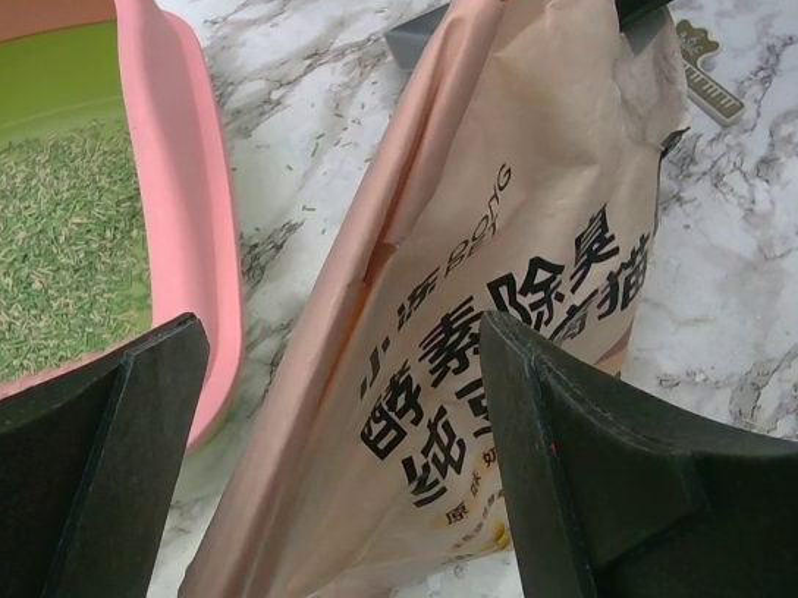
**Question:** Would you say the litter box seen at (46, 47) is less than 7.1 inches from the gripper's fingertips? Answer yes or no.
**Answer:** No.

